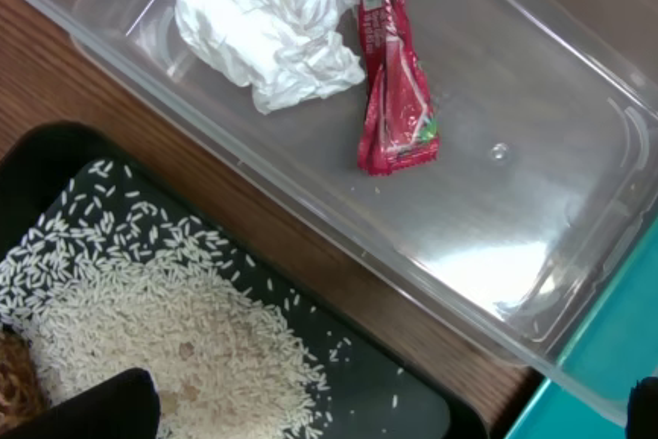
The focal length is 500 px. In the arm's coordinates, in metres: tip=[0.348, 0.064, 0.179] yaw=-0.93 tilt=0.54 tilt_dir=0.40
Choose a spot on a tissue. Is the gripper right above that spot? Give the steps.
Tissue: at (257, 25)
Where the gripper would land: (347, 305)
Error right in the image ≈ -0.045 m
Error up in the image ≈ 0.131 m
Image right, in the arm's axes = (cos(yaw), sin(yaw)) = (cos(-0.93), sin(-0.93)) = (0.598, -0.802)
Image up, in the arm's axes = (-sin(yaw), cos(yaw)) = (0.802, 0.598)
Move = error right × image right + error up × image up = -0.045 × (0.598, -0.802) + 0.131 × (0.802, 0.598) = (0.078, 0.114) m
Goal = tip + move = (0.348, 0.064) + (0.078, 0.114) = (0.426, 0.178) m
Distance to move = √(0.078² + 0.114²) = 0.138 m
Lined up (within 0.02 m)? 0.138 ≥ 0.02, so no
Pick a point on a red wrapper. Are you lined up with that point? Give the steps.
Red wrapper: at (401, 140)
Where the gripper would land: (347, 305)
Error right in the image ≈ 0.025 m
Error up in the image ≈ 0.087 m
Image right, in the arm's axes = (cos(yaw), sin(yaw)) = (cos(-0.93), sin(-0.93)) = (0.598, -0.802)
Image up, in the arm's axes = (-sin(yaw), cos(yaw)) = (0.802, 0.598)
Move = error right × image right + error up × image up = 0.025 × (0.598, -0.802) + 0.087 × (0.802, 0.598) = (0.085, 0.032) m
Goal = tip + move = (0.348, 0.064) + (0.085, 0.032) = (0.433, 0.096) m
Distance to move = √(0.085² + 0.032²) = 0.091 m
Lined up (within 0.02 m)? 0.091 ≥ 0.02, so no
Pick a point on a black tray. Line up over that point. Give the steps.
Black tray: at (53, 154)
Where the gripper would land: (347, 305)
Error right in the image ≈ -0.145 m
Error up in the image ≈ 0.076 m
Image right, in the arm's axes = (cos(yaw), sin(yaw)) = (cos(-0.93), sin(-0.93)) = (0.598, -0.802)
Image up, in the arm's axes = (-sin(yaw), cos(yaw)) = (0.802, 0.598)
Move = error right × image right + error up × image up = -0.145 × (0.598, -0.802) + 0.076 × (0.802, 0.598) = (-0.026, 0.162) m
Goal = tip + move = (0.348, 0.064) + (-0.026, 0.162) = (0.322, 0.226) m
Distance to move = √((-0.026)² + 0.162²) = 0.164 m
Lined up to begin with (within 0.02 m)? 0.164 ≥ 0.02, so no
